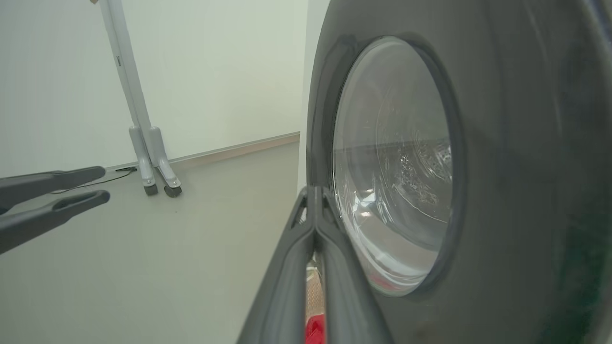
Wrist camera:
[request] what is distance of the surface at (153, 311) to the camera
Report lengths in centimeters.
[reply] ~52.6 cm
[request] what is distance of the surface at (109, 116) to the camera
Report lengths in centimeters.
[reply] ~87.7 cm
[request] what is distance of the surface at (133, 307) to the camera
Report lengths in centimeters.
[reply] ~53.3 cm
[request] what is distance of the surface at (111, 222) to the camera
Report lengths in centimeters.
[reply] ~77.4 cm
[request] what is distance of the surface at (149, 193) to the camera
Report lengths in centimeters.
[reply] ~92.4 cm
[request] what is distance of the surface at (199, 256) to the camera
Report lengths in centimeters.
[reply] ~66.5 cm
